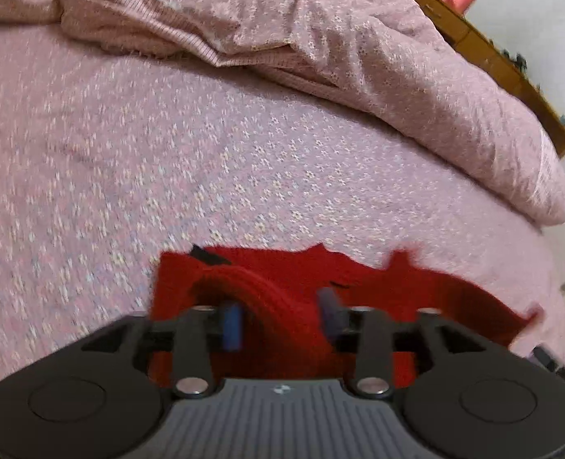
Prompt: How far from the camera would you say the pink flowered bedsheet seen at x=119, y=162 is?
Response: 281 millimetres

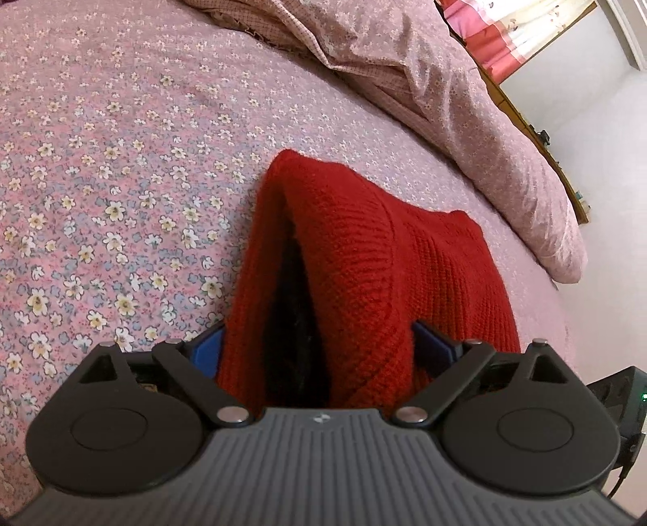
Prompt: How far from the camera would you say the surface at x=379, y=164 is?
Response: 364 millimetres

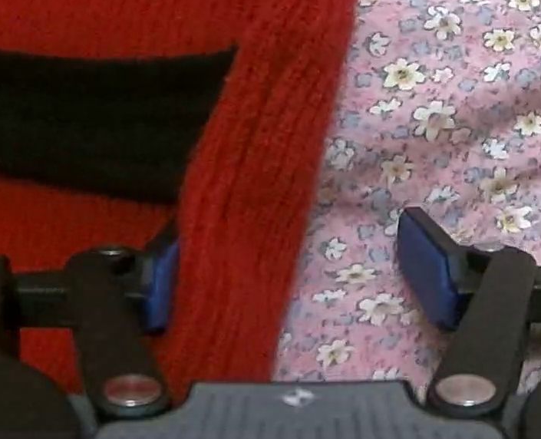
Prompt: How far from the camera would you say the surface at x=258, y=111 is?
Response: 149 millimetres

